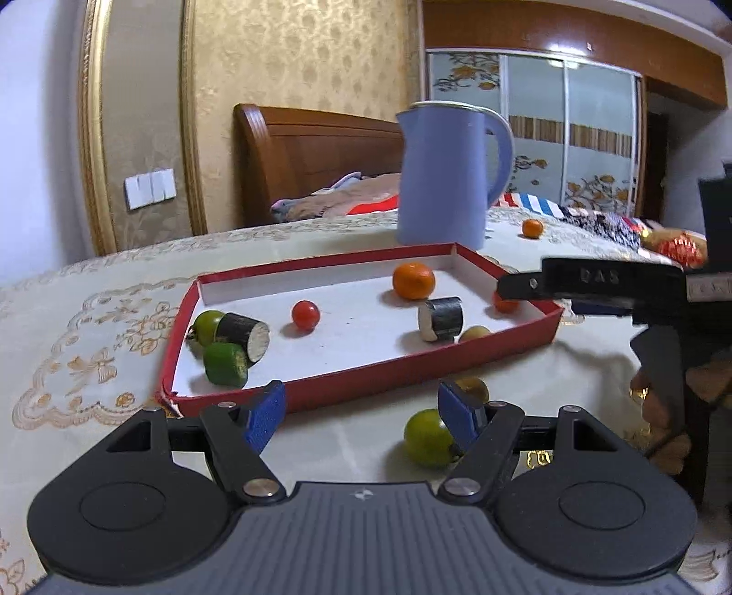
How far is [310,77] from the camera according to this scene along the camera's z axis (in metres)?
1.459

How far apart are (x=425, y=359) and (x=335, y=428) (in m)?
0.075

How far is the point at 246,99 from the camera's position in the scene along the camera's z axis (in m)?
1.142

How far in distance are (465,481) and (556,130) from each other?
12.666ft

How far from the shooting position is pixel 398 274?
1.154ft

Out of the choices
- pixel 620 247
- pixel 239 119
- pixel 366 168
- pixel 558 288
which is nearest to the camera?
pixel 558 288

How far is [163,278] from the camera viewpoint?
17.19 inches

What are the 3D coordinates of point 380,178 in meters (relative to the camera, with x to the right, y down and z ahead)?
(0.100, -0.684, 1.774)

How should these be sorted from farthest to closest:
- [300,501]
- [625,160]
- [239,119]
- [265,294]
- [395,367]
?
1. [625,160]
2. [239,119]
3. [265,294]
4. [395,367]
5. [300,501]

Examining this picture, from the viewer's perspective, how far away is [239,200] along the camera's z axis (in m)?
1.247

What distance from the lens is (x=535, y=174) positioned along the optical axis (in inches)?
123.02

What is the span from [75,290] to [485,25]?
4073 millimetres

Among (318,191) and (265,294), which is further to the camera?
(318,191)

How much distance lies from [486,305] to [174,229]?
38.67 inches

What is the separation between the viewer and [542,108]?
9.111 ft

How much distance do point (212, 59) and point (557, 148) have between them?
3.321 m

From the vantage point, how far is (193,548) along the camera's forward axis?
0.040 m

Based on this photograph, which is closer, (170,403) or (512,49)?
(170,403)

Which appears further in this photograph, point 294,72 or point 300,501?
point 294,72

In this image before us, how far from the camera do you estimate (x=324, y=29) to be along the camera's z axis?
1.428m

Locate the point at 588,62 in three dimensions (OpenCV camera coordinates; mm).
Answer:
(2324, -2489, 2264)

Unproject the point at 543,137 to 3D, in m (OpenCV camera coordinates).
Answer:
(1.892, -1.749, 2.910)

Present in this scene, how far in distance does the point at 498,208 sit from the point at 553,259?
0.772m
